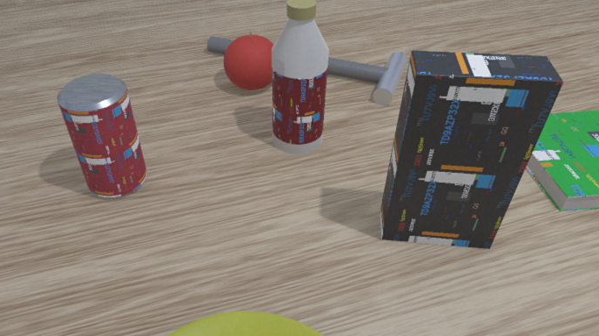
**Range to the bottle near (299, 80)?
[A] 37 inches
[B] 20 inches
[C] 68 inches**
[B]

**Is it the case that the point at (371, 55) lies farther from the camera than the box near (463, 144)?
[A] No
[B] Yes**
[B]

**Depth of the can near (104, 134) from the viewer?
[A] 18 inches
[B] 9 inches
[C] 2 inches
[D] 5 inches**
[A]

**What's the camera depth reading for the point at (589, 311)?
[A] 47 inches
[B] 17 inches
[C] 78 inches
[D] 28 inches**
[B]

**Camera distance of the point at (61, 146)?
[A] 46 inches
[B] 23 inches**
[B]

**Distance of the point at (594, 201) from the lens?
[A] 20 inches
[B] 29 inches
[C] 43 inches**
[A]

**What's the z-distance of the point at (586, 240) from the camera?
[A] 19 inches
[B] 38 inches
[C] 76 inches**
[A]

